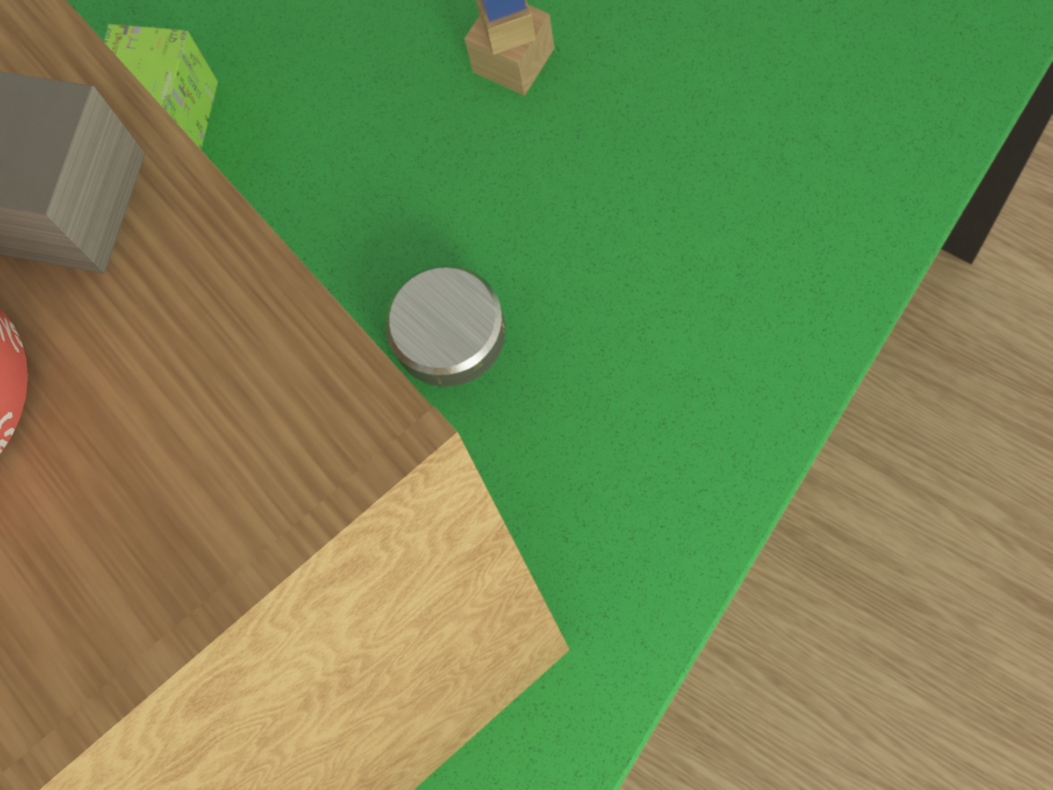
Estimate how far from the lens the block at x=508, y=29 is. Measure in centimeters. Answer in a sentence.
The block at x=508, y=29 appears at a camera distance of 99.9 cm.

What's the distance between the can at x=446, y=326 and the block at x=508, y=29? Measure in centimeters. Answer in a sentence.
The straight-line distance between the can at x=446, y=326 and the block at x=508, y=29 is 22.6 cm.

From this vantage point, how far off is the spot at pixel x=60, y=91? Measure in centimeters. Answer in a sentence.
The spot at pixel x=60, y=91 appears at a camera distance of 42.9 cm.

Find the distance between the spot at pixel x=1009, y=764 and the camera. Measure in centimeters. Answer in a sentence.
The spot at pixel x=1009, y=764 appears at a camera distance of 172.8 cm.

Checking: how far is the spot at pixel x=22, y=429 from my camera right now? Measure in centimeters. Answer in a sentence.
The camera sees the spot at pixel x=22, y=429 at a depth of 44.4 cm.

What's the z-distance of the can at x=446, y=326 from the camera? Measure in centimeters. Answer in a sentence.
From where the picture was taken, the can at x=446, y=326 is about 97.2 cm away.

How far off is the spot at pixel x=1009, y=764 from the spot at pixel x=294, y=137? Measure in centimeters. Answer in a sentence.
The 3D distance between the spot at pixel x=294, y=137 and the spot at pixel x=1009, y=764 comes to 123.4 cm.

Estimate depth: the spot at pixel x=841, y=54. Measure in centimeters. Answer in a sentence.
The spot at pixel x=841, y=54 sits 104.8 cm from the camera.

